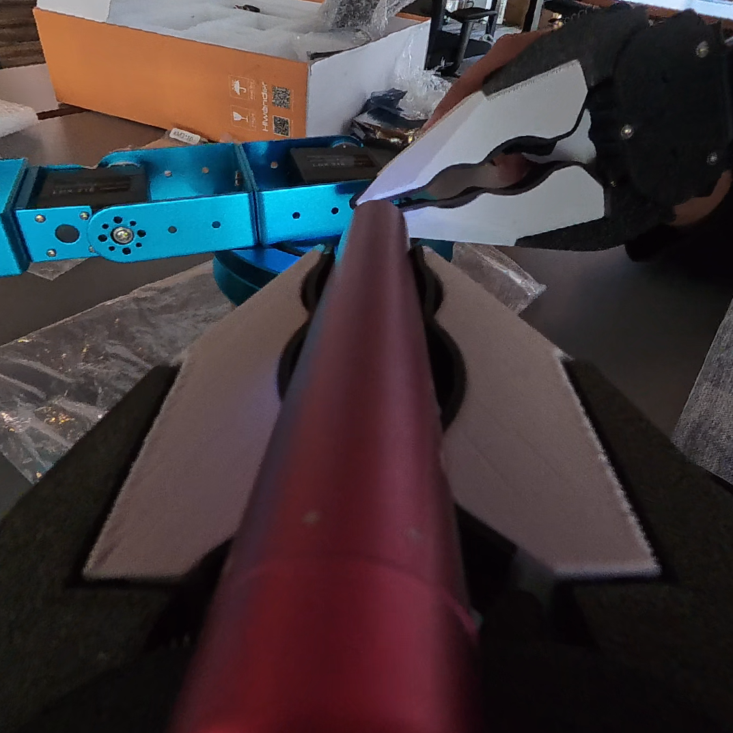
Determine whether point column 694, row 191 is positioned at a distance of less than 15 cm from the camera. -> no
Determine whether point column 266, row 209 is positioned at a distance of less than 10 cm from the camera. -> no
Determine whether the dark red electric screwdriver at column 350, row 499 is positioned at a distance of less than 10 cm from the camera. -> yes
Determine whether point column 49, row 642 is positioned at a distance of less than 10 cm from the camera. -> yes
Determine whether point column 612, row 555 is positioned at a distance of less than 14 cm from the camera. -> yes
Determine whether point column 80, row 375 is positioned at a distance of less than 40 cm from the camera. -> yes
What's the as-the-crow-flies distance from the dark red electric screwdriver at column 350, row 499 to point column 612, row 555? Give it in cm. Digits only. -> 3.4
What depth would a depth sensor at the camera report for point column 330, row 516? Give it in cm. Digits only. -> 5.4
